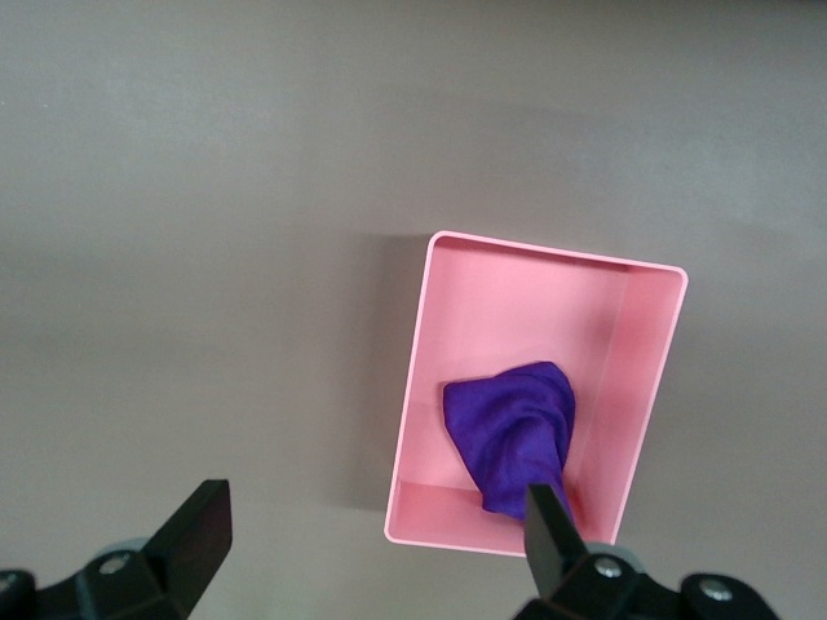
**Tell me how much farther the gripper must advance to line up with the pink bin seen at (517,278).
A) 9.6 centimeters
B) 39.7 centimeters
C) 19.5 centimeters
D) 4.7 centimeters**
B

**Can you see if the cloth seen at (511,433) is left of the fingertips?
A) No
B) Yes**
A

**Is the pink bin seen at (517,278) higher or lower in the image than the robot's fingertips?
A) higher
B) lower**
A

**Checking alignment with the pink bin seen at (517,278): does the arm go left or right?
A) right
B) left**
A

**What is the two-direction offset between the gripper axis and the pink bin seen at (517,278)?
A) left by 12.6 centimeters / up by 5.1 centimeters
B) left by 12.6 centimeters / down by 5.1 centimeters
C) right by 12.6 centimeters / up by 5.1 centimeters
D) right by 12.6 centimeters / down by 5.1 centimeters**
C

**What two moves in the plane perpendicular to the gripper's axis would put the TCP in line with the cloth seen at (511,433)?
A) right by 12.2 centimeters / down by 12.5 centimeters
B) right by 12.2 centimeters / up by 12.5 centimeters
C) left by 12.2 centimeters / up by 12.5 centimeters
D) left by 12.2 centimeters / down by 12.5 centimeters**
A

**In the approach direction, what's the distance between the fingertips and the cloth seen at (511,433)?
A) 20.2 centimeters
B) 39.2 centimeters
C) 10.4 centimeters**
B

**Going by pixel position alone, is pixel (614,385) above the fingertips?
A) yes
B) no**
A

